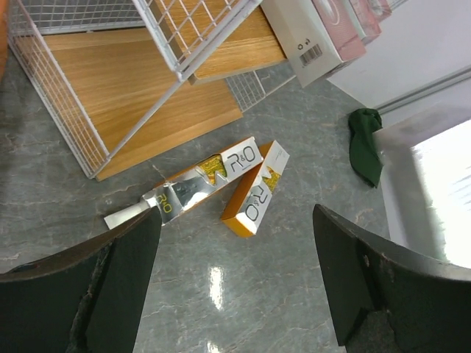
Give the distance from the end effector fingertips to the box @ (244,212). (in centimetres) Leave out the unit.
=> 30.1
